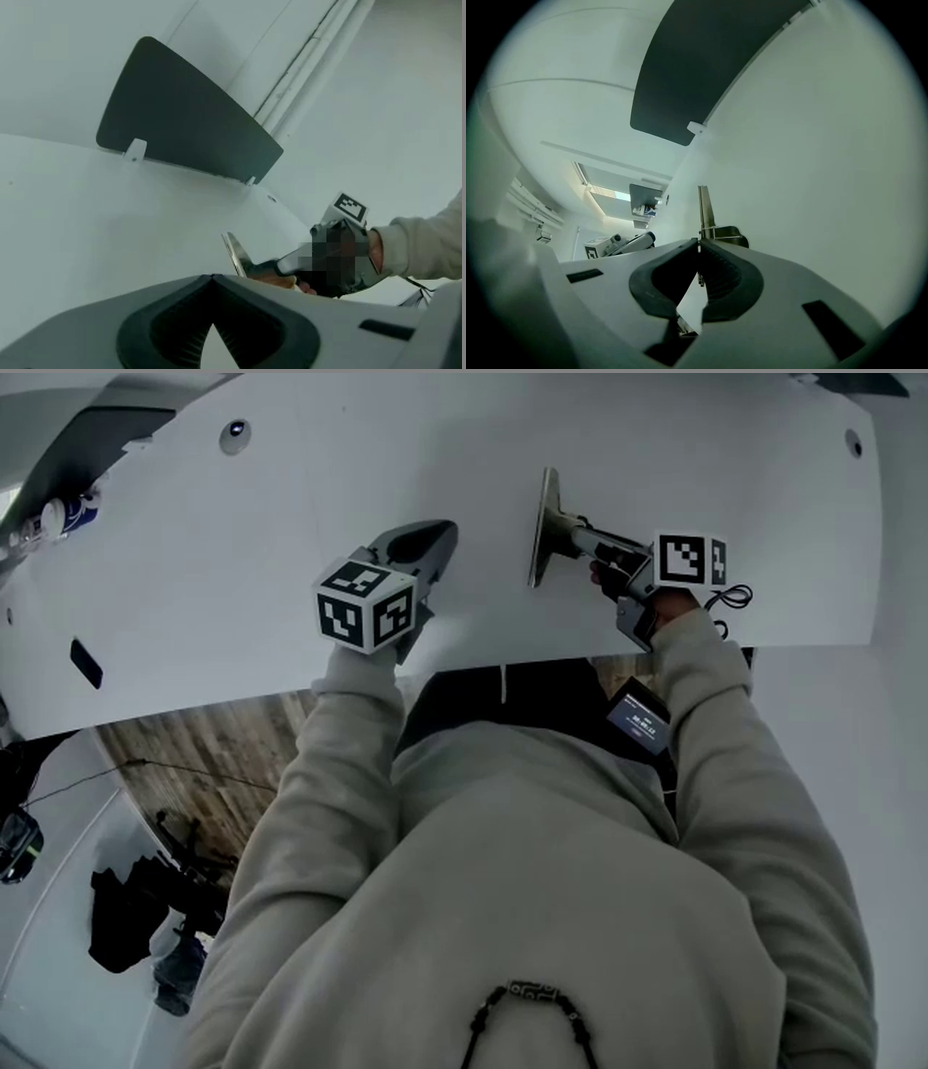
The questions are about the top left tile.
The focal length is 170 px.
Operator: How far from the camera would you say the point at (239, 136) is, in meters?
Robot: The point at (239, 136) appears at a camera distance of 0.582 m.
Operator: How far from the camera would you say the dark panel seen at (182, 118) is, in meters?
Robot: The dark panel seen at (182, 118) appears at a camera distance of 0.394 m.
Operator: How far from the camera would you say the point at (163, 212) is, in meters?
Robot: The point at (163, 212) appears at a camera distance of 0.301 m.
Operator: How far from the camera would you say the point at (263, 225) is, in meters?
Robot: The point at (263, 225) appears at a camera distance of 0.563 m.
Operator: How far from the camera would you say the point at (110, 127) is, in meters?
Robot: The point at (110, 127) appears at a camera distance of 0.287 m.
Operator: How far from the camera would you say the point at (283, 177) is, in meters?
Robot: The point at (283, 177) appears at a camera distance of 0.991 m.
